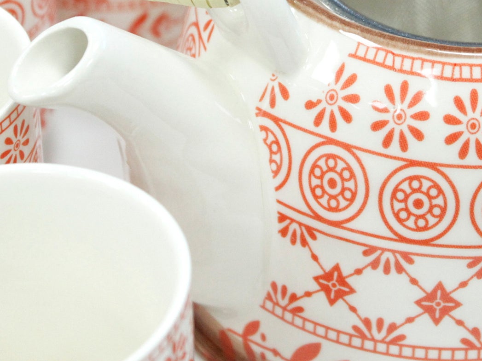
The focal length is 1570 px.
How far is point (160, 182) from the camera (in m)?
0.312
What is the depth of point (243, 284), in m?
0.316
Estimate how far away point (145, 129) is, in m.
0.301
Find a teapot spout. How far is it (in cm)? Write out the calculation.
Location: (168, 143)
Edge pixels: (64, 21), (266, 268)
Size in the image = sqrt((266 - 64)^2 + (268 - 21)^2) = 319 px
Physical size: about 6.2 cm
Distance = focal length * physical size / size in the image = 1570 * 6.2 / 319 = 30.5 cm
